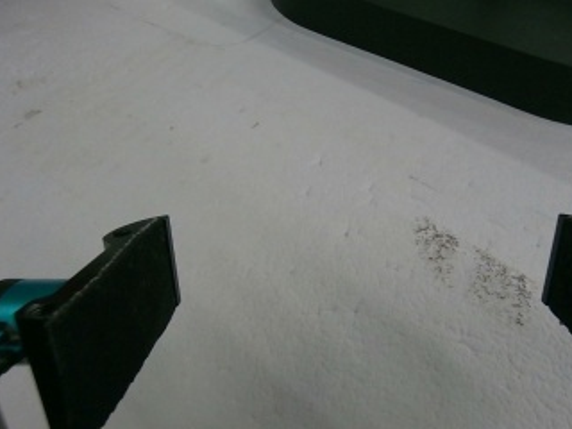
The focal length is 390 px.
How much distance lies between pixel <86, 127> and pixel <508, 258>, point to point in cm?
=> 22
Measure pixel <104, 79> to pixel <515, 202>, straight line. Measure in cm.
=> 24
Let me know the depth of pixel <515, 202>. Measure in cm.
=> 16
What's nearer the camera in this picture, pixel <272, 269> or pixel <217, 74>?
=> pixel <272, 269>
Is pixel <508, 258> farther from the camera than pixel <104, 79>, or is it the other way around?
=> pixel <104, 79>
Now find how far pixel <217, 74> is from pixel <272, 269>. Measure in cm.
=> 14
